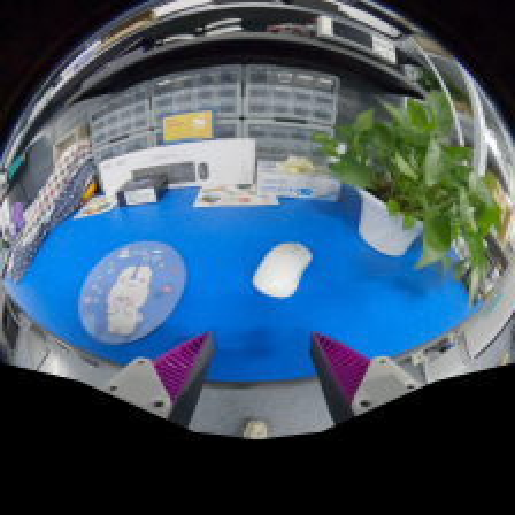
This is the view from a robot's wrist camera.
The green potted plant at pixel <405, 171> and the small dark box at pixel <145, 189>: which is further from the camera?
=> The small dark box.
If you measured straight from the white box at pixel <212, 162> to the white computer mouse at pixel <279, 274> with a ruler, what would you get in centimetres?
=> 40.1 centimeters.
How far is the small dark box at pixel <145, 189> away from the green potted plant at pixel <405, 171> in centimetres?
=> 56.1 centimeters.
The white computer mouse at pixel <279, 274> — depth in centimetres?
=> 27.4 centimeters.
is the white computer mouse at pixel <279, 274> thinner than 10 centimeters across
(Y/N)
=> Y.
